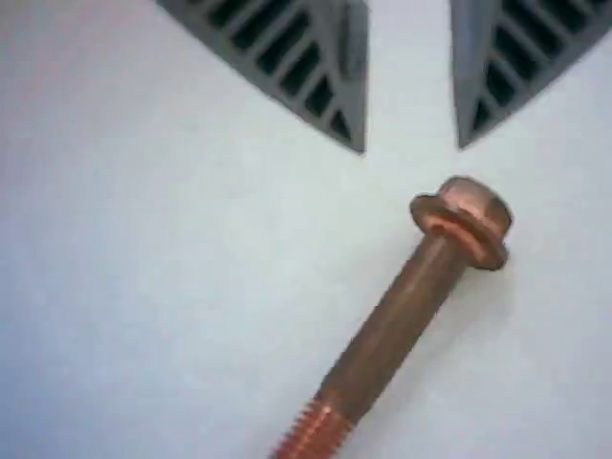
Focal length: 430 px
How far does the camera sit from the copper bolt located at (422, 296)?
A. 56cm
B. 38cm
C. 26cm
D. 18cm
D.
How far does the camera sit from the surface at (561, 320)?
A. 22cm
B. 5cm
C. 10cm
A.
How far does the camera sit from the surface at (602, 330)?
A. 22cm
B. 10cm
A.
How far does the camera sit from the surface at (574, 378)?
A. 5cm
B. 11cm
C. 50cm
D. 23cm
D.
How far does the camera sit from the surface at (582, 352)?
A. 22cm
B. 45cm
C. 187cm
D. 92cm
A.
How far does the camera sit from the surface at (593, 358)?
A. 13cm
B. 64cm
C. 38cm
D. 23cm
D.
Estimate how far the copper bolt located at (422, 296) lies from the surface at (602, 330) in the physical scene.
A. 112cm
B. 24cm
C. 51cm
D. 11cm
D.
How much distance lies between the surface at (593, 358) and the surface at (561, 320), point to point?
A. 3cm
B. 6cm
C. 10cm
A.
